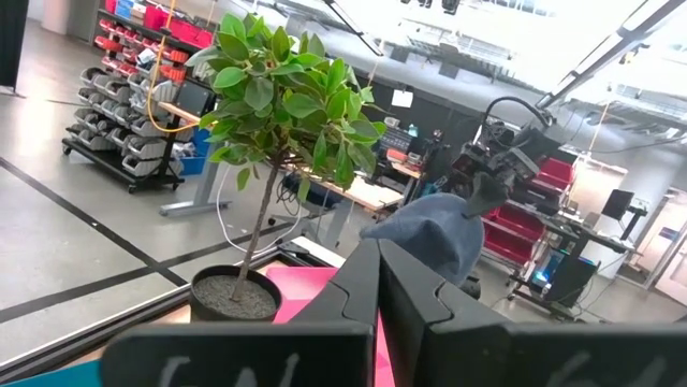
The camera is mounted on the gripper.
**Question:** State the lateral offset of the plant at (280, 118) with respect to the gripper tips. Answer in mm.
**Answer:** Something like 75 mm left.

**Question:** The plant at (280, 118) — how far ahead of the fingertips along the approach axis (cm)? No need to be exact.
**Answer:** 25 cm along the approach axis.

